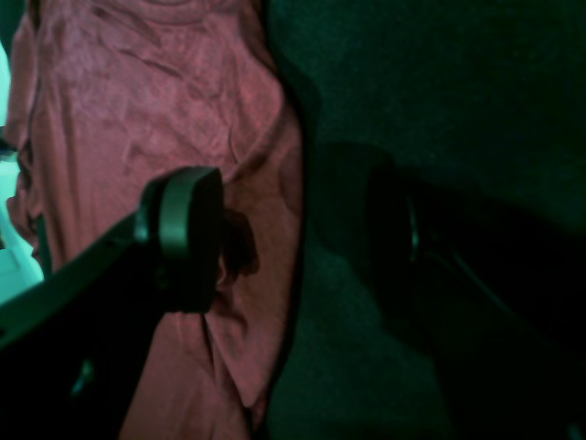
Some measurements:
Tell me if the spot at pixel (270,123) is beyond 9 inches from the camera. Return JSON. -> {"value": false}
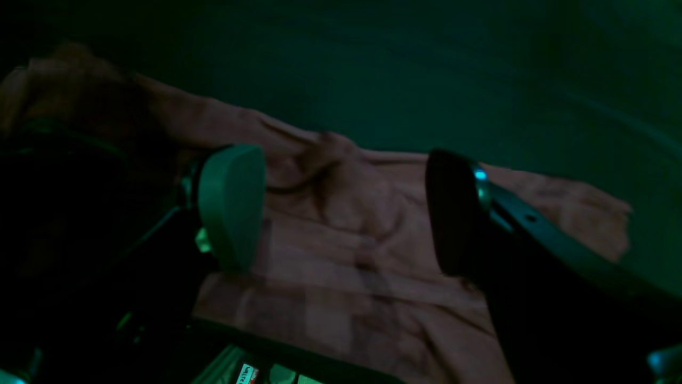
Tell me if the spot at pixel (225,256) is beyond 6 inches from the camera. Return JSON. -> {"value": false}
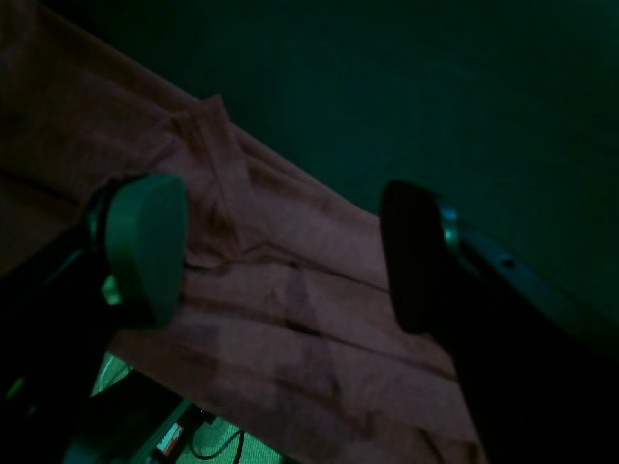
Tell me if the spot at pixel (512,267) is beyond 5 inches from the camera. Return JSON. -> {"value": false}
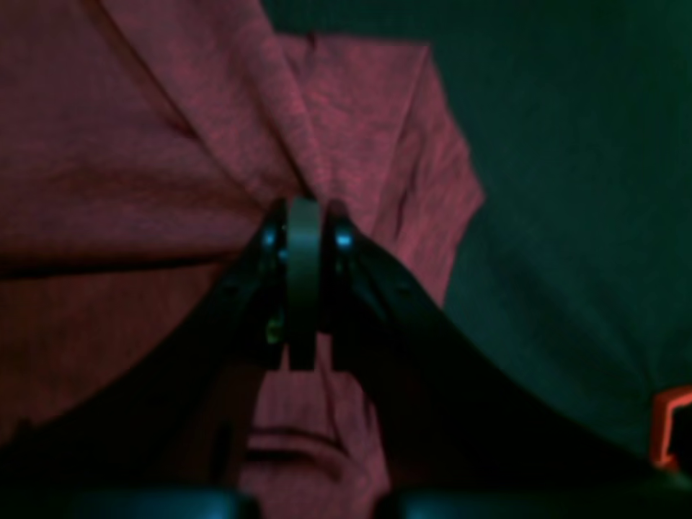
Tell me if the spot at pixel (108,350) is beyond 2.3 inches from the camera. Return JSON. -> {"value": true}
